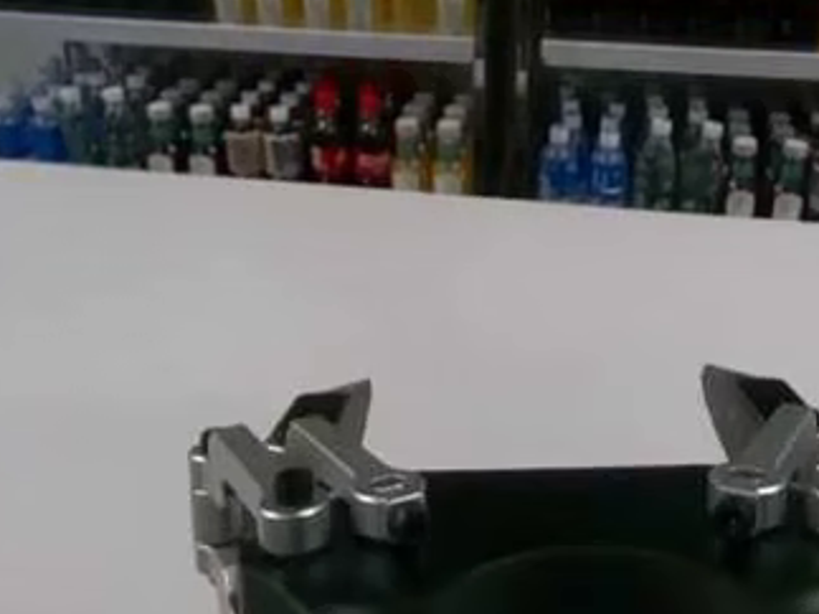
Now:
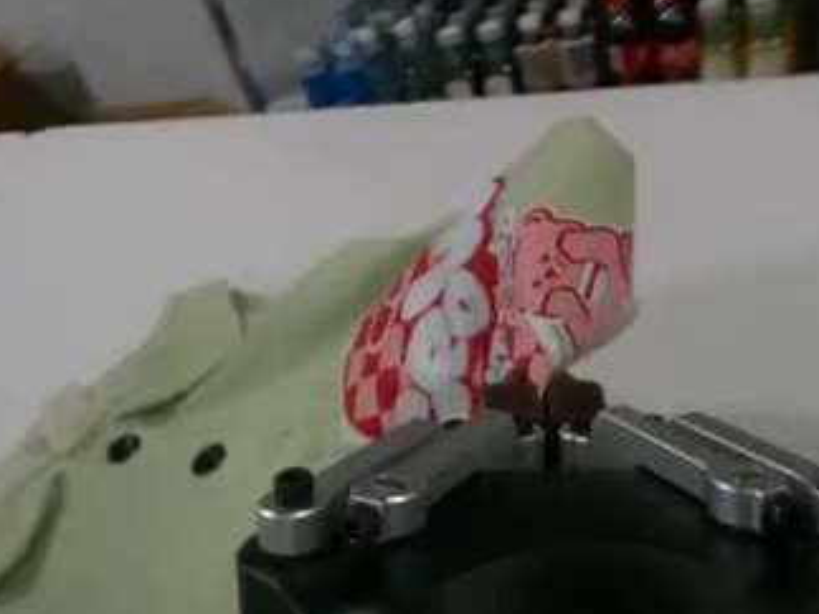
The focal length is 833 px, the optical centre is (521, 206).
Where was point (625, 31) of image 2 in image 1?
[328, 135]
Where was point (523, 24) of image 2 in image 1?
[235, 112]
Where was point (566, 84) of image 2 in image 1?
[269, 174]
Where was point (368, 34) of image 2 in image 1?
[73, 94]
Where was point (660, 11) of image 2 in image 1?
[362, 123]
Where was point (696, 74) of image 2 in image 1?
[388, 183]
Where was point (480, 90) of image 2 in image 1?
[183, 166]
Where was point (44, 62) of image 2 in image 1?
out of view
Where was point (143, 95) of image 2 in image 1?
out of view
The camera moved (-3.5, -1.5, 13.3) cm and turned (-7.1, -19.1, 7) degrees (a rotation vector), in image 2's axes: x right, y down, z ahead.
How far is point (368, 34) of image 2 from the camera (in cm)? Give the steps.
Match in image 1: (73, 94)
Lens distortion: small
Corrected for the turn = (73, 94) rotated by (7.1, 19.1, -7) degrees = (366, 40)
Shift in y = 40 − 34 = 6 px, too small to triangulate
Depth by eye ≈ 141.3 cm
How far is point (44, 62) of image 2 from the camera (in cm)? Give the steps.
Match in image 1: out of view, so can't triangulate
Depth by eye ≈ 255.4 cm
